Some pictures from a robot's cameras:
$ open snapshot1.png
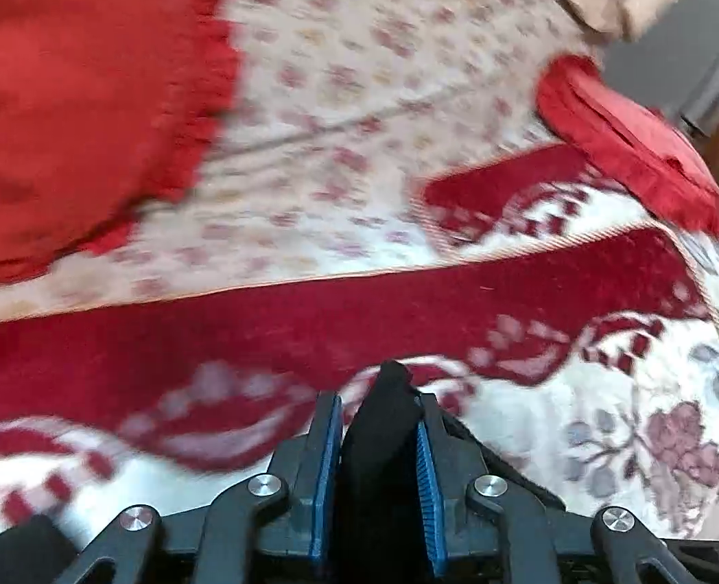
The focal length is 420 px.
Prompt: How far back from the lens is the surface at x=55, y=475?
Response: Roughly 18.0 centimeters.

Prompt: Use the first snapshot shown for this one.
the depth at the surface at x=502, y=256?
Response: Roughly 42.7 centimeters from the viewpoint.

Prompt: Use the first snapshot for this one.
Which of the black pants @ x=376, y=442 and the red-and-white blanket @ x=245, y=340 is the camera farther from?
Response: The red-and-white blanket lies farther out.

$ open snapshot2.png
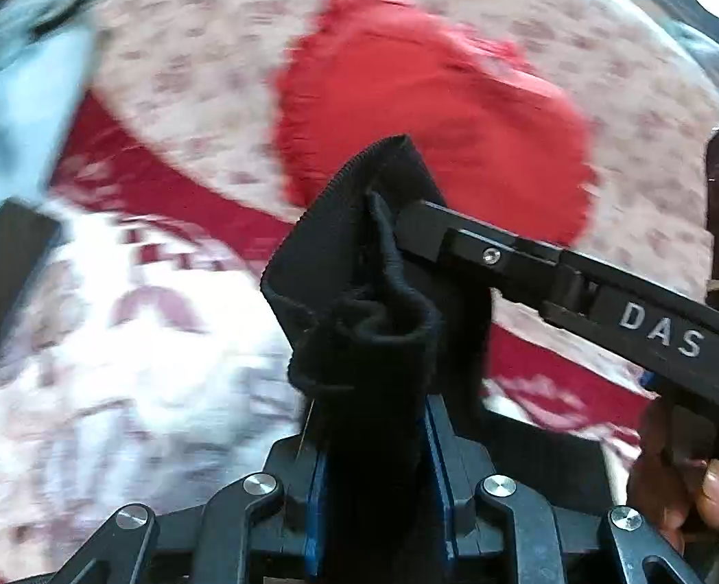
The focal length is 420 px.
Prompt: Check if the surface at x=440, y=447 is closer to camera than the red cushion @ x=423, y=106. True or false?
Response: true

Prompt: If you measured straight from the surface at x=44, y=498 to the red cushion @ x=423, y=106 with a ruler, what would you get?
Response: Close to 48.0 centimeters.

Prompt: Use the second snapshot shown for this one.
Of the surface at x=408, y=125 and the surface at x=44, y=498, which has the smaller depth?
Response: It's the surface at x=44, y=498.

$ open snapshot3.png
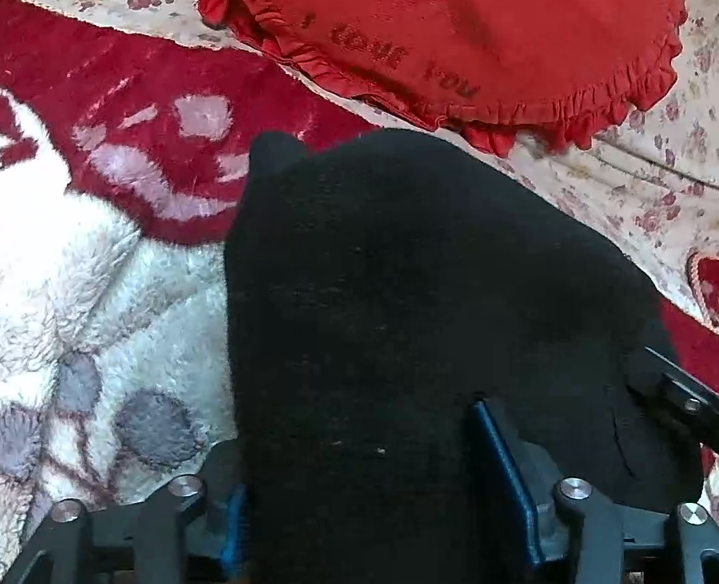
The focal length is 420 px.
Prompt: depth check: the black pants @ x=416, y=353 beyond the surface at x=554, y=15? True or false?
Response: false

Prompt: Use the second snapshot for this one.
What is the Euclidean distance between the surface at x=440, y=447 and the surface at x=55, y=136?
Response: I'd say 42.6 centimeters.

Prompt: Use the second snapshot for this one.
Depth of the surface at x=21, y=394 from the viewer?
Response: The surface at x=21, y=394 sits about 19.6 centimeters away.

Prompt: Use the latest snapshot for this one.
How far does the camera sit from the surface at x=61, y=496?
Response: The depth is 9.2 centimeters.

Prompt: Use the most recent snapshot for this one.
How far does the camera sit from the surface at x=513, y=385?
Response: About 12.2 centimeters from the camera.

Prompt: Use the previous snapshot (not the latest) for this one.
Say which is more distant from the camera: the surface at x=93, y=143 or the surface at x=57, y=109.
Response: The surface at x=93, y=143, it's more distant.

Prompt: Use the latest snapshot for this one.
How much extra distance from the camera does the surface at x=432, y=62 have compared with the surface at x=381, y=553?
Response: My estimate is 17.6 centimeters.

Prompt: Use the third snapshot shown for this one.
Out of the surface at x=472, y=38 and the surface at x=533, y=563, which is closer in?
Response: the surface at x=533, y=563

